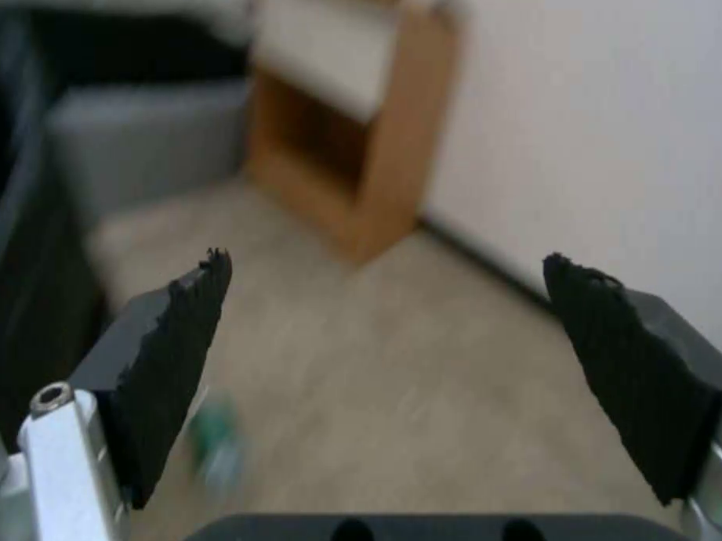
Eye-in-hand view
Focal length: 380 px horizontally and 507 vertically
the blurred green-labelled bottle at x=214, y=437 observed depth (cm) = 49.7
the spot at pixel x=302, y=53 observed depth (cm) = 81.1
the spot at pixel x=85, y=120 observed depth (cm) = 71.1
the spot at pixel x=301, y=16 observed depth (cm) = 79.3
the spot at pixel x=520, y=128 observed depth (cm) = 91.7
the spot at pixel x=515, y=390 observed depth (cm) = 77.2
